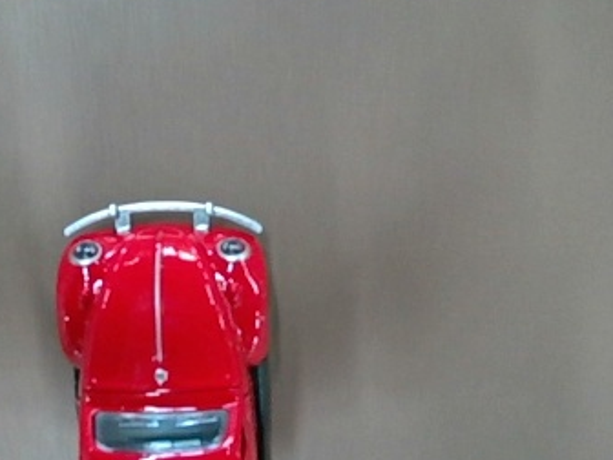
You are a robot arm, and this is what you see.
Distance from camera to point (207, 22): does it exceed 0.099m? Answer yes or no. yes
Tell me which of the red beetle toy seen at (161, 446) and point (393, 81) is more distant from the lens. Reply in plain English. Point (393, 81) is more distant.
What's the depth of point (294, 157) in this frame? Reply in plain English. Roughly 0.167m from the viewpoint.
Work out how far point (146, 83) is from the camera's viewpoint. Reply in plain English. Depth: 0.159m.
